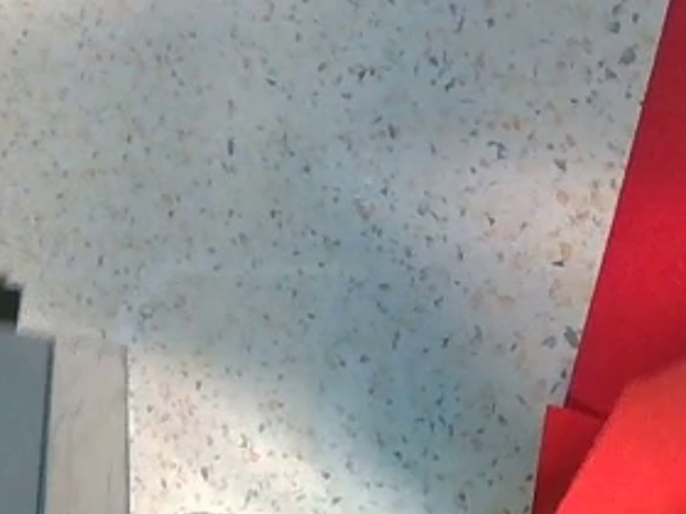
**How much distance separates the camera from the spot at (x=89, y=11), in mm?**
367 millimetres

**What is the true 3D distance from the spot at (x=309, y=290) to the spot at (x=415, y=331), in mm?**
43 millimetres

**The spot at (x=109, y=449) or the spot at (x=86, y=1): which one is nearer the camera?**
the spot at (x=109, y=449)

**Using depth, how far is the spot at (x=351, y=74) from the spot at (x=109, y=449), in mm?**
163 millimetres

